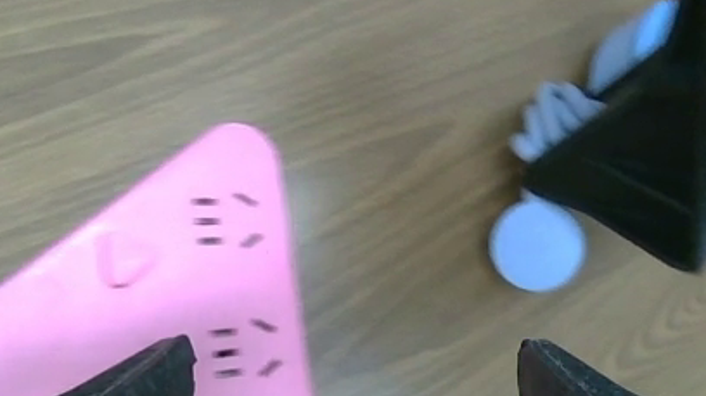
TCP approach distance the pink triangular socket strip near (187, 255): 0.054m.
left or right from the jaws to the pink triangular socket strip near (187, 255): Left.
